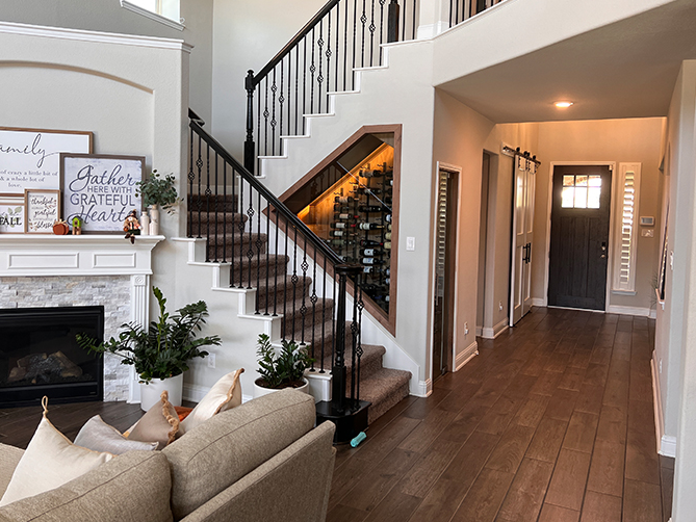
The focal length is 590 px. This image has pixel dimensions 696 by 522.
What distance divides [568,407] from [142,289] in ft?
11.5

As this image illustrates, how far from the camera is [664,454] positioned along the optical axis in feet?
12.9

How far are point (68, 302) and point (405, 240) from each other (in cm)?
271

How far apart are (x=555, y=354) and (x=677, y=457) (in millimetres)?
3900

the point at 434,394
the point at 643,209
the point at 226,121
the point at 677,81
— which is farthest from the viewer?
the point at 643,209

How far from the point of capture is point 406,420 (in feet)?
14.4

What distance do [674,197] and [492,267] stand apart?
3.04 meters

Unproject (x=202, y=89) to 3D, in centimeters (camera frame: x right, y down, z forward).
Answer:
(-175, -206, 707)

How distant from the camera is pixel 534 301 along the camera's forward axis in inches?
379

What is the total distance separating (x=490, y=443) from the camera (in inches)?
157

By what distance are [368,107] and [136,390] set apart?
9.96 ft

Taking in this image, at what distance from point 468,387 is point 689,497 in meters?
2.64

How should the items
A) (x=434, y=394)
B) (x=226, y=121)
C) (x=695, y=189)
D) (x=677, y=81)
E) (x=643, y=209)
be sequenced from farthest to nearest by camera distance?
1. (x=643, y=209)
2. (x=226, y=121)
3. (x=434, y=394)
4. (x=677, y=81)
5. (x=695, y=189)

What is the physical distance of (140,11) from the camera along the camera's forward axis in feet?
20.2

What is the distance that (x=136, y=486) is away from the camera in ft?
4.80

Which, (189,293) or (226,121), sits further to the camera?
(226,121)

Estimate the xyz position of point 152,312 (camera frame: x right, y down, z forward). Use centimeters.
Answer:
(-153, 40, 460)

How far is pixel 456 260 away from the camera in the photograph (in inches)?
221

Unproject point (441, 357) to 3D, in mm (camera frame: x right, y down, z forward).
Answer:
(888, 913, 5615)

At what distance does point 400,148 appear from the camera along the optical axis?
5.00 m

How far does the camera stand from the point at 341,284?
387cm

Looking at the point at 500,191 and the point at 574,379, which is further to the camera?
the point at 500,191

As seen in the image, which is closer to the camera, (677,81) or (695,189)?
(695,189)
